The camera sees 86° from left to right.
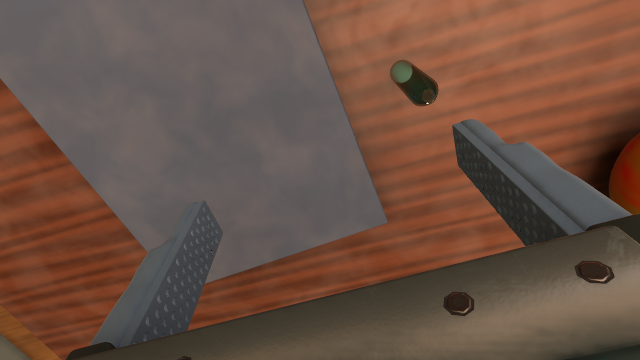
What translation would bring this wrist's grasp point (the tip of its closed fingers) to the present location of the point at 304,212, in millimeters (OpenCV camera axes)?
(-20, 33, 208)

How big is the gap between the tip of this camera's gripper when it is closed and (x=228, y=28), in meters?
0.189

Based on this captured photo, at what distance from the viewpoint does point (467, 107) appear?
1.109ft

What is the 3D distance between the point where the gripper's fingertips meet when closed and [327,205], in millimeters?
206

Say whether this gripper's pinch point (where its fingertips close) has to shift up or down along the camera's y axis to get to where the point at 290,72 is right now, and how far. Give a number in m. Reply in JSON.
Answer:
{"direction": "up", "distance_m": 0.092}

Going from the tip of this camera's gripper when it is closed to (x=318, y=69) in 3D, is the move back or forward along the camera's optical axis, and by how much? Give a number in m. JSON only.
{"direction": "forward", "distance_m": 0.138}

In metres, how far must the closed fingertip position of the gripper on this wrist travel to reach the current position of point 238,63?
0.182

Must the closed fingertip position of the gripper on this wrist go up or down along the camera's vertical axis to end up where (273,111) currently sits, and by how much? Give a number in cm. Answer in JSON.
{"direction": "up", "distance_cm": 6.2}

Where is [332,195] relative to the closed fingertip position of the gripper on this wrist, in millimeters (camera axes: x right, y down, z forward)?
(9, 15, 198)

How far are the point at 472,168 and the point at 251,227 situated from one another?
0.912 feet

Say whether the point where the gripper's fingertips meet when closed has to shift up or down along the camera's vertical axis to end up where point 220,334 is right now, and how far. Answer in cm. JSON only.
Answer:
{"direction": "down", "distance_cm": 2.9}

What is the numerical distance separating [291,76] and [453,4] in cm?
15.2

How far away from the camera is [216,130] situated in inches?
12.42

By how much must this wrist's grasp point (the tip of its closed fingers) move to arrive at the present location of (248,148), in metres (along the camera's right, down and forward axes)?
(-0.071, -0.031, 0.172)

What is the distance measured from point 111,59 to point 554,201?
322mm

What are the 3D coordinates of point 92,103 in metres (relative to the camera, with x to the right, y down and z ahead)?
(-0.199, -0.067, 0.301)

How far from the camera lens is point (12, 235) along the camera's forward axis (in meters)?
0.402

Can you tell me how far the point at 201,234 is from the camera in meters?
0.144

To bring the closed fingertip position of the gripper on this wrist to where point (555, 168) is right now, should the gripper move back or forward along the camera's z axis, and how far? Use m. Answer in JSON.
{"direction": "back", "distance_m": 0.056}

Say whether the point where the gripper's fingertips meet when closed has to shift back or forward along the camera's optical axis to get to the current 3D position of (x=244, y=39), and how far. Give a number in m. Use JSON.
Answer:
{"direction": "forward", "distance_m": 0.126}
